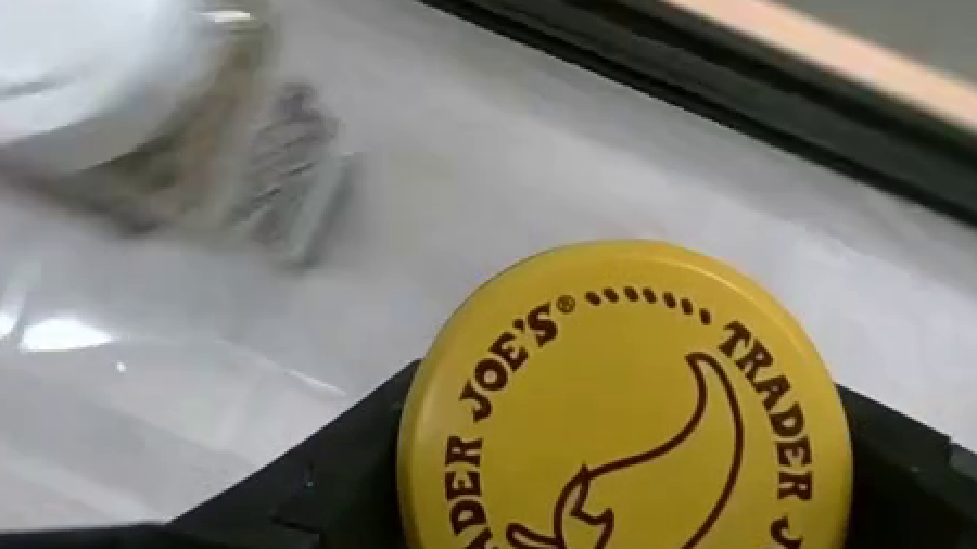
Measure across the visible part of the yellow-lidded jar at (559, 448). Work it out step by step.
Physical size ≈ 4.7 cm
Opposite edges: (400, 448), (847, 448)
Apparent size = 847 - 400 = 447 px
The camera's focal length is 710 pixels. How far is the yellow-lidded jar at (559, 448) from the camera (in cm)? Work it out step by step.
Depth = focal length × physical size / apparent size = 710 × 4.7 / 447 = 7.5 cm
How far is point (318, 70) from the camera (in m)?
0.214
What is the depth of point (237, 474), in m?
0.195
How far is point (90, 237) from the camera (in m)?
0.203
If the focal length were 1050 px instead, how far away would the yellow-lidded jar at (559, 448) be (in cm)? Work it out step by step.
Depth = focal length × physical size / apparent size = 1050 × 4.7 / 447 = 11.0 cm
